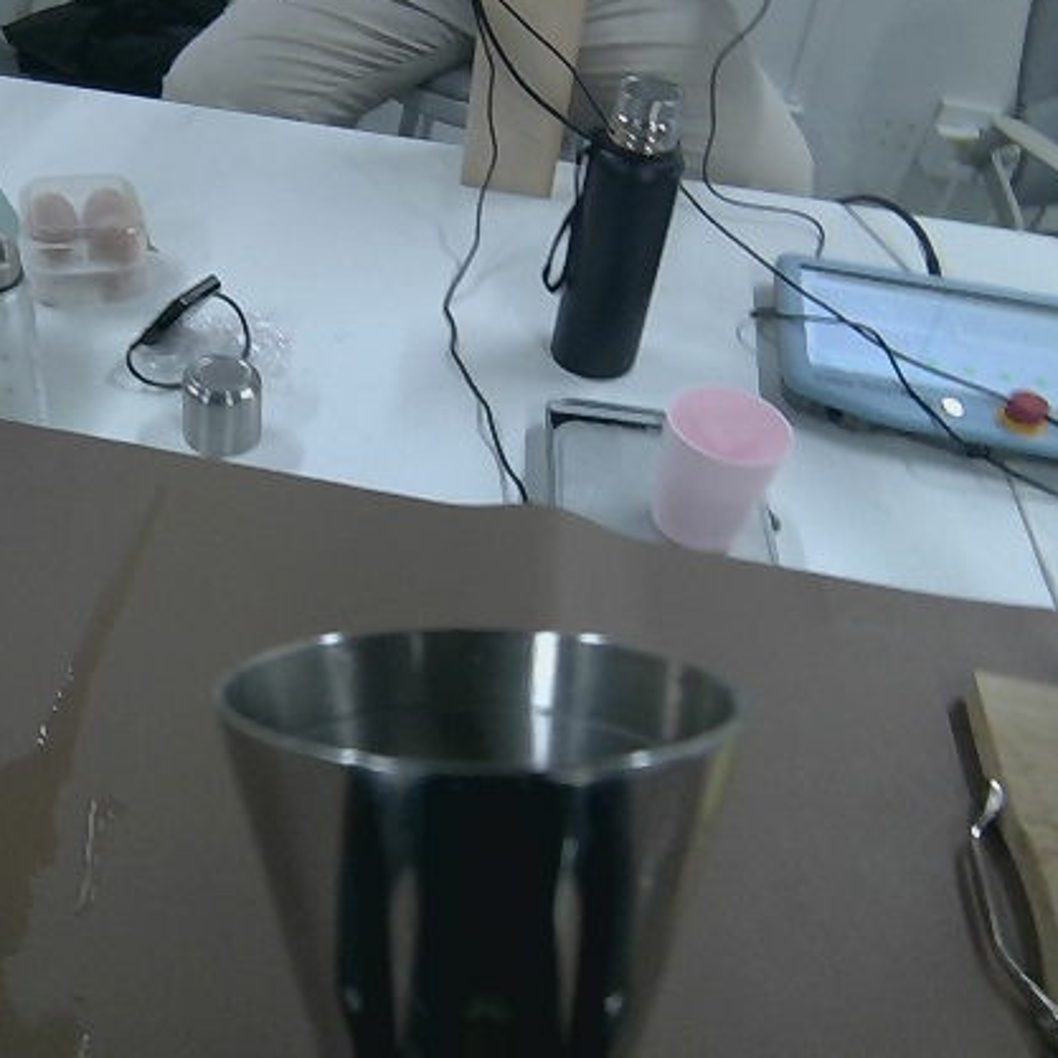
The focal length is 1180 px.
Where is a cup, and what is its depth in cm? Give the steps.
Pixel: (726, 442)
Edge pixels: (660, 442), (763, 493)
Size in the image = sqrt((763 - 660)^2 + (493 - 442)^2) = 115 px
Actual size ≈ 6.6 cm
Depth = focal length * actual size / size in the image = 1180 * 6.6 / 115 = 67.7 cm
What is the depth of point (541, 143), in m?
1.143
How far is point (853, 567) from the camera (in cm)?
80.4
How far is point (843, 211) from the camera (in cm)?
120.9
